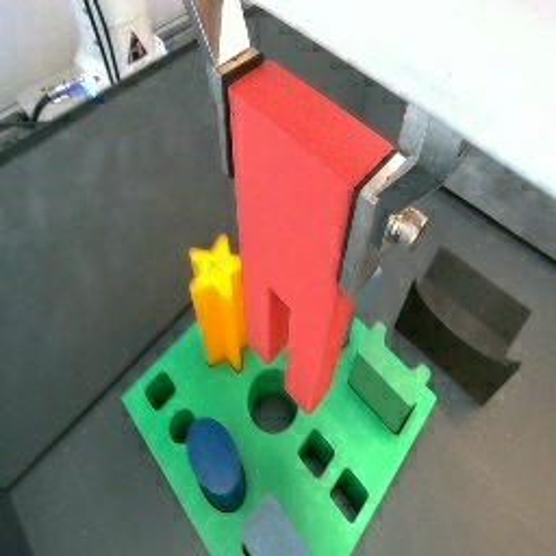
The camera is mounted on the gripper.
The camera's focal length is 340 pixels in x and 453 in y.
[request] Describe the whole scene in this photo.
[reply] A gripper with metal jaws holds a red block with a notch in its lower end above a green board with holes of different shapes. Yellow, blue and green pieces stand in or around the board, and a black piece with a curved side lies on the dark grey surface to the right. Part of a white machine with cables is visible in the top left corner.
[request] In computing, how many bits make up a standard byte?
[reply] A standard byte is made up of eight bits.
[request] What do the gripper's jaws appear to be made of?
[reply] They appear to be made of shiny silver metal, with dark pads where they grip.
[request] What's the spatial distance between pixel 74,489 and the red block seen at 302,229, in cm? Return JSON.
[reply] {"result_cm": 35.3}
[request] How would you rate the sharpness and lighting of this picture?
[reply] The picture is brightly lit but a little soft and grainy, with fine details slightly blurred.
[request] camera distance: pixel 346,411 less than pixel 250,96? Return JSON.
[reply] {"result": false}
